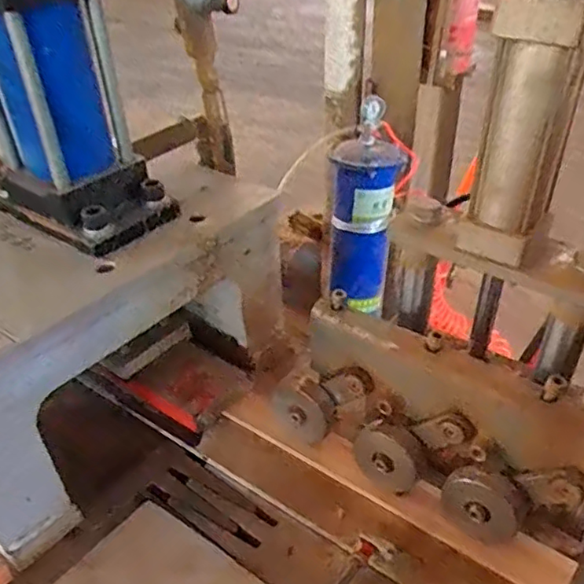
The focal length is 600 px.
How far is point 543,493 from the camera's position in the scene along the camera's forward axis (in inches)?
19.82

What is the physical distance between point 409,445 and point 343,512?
0.102m

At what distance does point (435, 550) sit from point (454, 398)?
0.154 m

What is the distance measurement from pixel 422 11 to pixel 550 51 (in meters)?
1.148

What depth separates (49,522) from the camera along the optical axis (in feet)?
1.923

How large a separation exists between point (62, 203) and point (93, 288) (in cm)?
10.2

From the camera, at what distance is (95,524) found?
60.5 centimetres

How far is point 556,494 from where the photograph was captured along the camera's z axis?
0.497m

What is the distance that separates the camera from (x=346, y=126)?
1.625 metres

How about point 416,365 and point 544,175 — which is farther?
point 416,365

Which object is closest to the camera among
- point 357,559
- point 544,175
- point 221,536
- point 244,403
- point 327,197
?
point 544,175

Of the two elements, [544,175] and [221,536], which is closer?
[544,175]

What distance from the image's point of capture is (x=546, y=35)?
40.1cm

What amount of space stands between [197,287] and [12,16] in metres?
0.282

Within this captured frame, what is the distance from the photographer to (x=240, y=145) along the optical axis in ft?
9.200

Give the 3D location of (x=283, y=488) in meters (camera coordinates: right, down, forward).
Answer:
(-0.009, 0.216, 0.636)

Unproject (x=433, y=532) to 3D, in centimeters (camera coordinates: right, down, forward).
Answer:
(14.2, 24.1, 57.4)

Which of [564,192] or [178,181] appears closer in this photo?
[178,181]

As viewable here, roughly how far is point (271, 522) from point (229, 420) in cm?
13.4

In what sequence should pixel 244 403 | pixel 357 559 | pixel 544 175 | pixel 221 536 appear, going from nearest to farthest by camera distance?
pixel 544 175 < pixel 357 559 < pixel 221 536 < pixel 244 403

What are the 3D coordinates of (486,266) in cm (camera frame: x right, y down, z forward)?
(17.2, -2.1, 53.3)

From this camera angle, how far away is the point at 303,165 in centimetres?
169.1

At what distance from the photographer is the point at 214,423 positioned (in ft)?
2.261
